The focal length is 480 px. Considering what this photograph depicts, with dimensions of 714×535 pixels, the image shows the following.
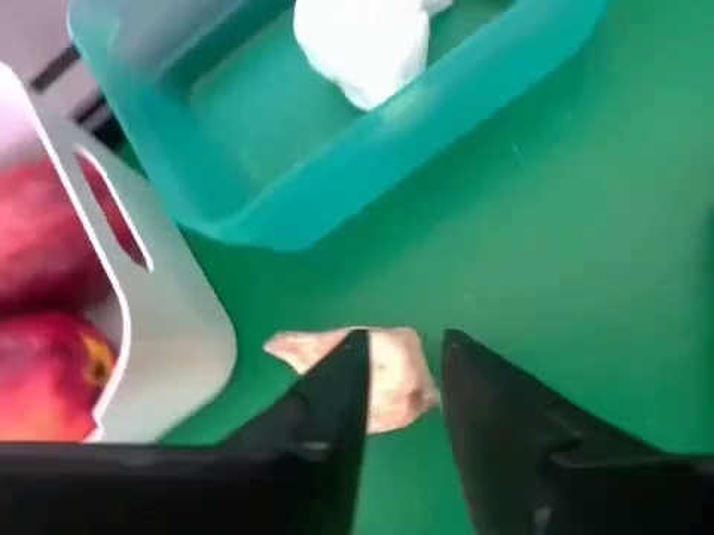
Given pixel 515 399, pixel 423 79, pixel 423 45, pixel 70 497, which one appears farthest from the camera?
pixel 423 45

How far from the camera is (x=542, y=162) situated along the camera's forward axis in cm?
20.0

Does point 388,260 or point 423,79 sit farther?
point 388,260

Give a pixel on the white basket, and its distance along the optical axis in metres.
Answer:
(159, 321), 0.154 metres

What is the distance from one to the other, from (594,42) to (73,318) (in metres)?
0.24

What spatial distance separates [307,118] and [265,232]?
7.8 cm

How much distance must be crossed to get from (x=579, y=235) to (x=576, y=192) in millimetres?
18

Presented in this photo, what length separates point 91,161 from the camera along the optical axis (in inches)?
7.01

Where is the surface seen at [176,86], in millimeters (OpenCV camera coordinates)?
(-90, -90, 239)

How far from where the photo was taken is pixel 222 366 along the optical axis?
19.9 cm

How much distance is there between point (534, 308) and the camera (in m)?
0.19

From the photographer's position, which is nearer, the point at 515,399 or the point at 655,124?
the point at 515,399

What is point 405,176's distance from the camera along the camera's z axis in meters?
0.21

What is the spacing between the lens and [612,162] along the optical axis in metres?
0.19

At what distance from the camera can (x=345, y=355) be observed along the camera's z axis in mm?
92

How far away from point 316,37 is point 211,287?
0.380 ft

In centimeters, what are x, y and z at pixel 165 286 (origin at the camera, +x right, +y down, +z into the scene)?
(-6.7, 0.7, 16.8)

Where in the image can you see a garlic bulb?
(375, 378)

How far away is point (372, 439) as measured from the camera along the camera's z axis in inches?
7.54
